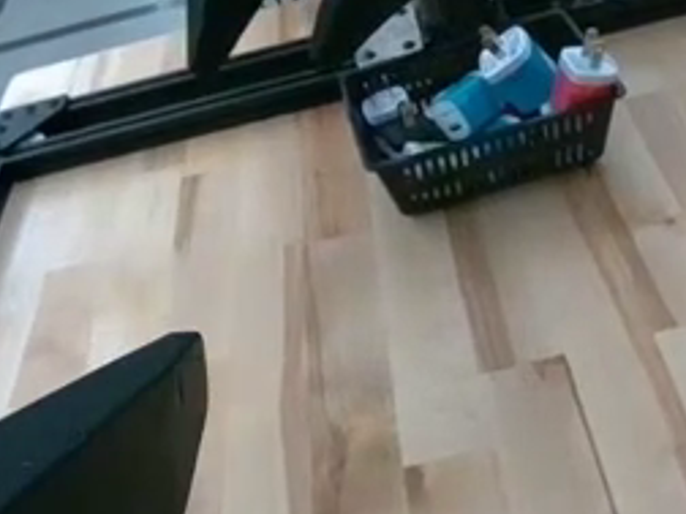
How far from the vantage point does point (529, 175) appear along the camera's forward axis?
0.52m

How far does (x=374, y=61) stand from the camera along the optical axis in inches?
24.87

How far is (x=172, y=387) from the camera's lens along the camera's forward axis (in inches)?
3.79

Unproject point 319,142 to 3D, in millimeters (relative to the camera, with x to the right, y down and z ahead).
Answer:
(-15, -81, 619)

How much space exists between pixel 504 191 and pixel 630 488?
0.21 m

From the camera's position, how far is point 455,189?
519 millimetres

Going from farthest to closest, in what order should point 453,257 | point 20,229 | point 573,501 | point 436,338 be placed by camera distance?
point 20,229, point 453,257, point 436,338, point 573,501

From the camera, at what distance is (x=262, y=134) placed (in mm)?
643

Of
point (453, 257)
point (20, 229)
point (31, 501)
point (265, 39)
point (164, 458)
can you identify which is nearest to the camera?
point (31, 501)

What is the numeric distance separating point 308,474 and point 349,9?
0.22 m

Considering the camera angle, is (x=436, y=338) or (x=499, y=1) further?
(x=499, y=1)

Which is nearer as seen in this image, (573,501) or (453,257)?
(573,501)

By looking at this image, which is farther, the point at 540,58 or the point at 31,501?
the point at 540,58

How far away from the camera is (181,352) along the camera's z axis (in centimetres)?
10.0

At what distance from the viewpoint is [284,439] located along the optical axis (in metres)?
0.44

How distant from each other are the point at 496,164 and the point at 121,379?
438mm

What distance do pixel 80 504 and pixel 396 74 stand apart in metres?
0.52

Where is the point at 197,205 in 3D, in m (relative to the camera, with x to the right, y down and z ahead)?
(-0.097, -0.036, 0.603)

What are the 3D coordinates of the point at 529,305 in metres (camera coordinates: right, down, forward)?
(0.099, 0.025, 0.460)

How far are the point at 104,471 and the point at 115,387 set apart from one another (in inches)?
0.40

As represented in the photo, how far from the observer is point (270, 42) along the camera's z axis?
72.2cm

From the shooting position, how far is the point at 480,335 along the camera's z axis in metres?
0.46

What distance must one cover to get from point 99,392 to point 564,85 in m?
0.44
